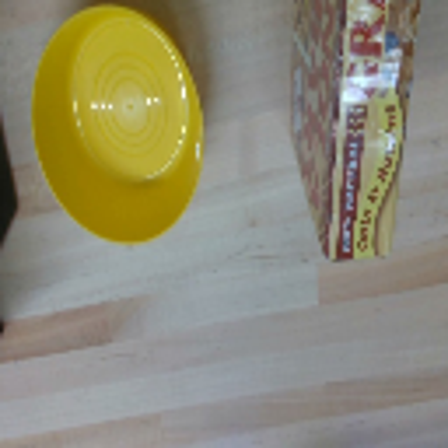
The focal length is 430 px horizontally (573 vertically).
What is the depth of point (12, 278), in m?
0.392
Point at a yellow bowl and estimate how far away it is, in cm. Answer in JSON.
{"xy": [117, 117], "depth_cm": 34.7}
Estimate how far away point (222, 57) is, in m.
0.330
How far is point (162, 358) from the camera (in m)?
0.418
